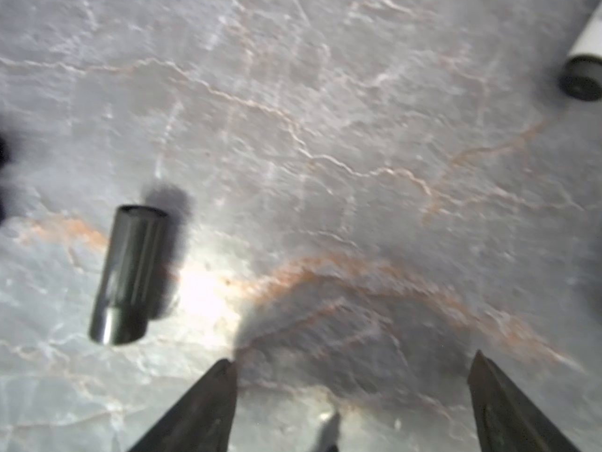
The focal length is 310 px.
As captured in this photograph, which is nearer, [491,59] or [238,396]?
[491,59]

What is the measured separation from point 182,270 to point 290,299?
0.033m

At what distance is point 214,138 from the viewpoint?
9.3cm

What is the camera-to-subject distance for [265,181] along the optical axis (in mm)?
93

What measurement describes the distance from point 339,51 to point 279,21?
18 mm

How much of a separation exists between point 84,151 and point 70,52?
0.083 ft

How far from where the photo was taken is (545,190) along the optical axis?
8.2 cm

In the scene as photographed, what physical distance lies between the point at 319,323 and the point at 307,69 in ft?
0.228

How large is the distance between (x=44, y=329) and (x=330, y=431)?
9.1 cm

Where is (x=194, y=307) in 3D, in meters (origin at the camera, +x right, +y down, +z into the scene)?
(-0.031, 0.022, 0.103)

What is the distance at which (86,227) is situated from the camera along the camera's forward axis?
0.103m

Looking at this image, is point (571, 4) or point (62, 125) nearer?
point (571, 4)

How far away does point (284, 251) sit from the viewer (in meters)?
0.096

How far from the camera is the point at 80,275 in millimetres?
106

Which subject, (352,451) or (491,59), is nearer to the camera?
(491,59)

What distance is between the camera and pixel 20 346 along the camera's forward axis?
11.3 cm

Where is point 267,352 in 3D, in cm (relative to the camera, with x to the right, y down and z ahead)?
(-0.9, 3.6, 10.2)

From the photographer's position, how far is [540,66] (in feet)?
0.250

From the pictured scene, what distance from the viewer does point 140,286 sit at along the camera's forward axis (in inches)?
3.85

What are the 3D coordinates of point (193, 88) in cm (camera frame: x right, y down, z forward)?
(-2.9, -3.6, 9.2)

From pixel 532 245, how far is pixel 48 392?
0.501ft
